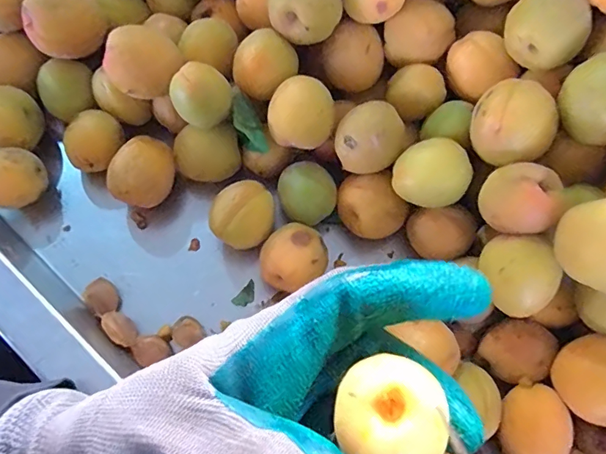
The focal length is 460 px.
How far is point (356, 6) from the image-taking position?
0.890 feet

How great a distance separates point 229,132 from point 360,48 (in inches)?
3.80

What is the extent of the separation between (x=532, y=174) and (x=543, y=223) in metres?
0.026

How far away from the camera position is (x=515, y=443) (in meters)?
0.243

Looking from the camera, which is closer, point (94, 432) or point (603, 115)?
point (94, 432)

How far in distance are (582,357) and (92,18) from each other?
35.7 centimetres

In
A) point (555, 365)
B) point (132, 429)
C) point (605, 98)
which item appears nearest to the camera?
point (132, 429)

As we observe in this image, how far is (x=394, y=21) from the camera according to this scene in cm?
28.0

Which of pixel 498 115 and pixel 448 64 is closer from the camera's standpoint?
pixel 498 115

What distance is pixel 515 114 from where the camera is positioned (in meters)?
0.234

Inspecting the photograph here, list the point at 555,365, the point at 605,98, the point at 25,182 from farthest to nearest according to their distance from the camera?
the point at 25,182 → the point at 555,365 → the point at 605,98

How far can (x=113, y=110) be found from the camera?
30.5 cm

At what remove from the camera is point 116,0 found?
31.4 cm

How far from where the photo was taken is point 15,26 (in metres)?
0.306

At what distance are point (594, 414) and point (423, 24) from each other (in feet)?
0.767

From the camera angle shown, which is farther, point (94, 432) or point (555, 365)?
point (555, 365)

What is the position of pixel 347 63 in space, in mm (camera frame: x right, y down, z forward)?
(28, -102, 285)

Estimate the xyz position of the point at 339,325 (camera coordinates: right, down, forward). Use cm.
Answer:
(1.3, 3.5, 16.3)

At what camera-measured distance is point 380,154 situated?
0.270m

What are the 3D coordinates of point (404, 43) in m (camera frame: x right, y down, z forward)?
(0.063, -0.113, 0.281)

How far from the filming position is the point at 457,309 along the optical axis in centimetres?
16.0

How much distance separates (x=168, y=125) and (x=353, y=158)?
125 millimetres

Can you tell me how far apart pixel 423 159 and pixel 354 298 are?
12.5 cm
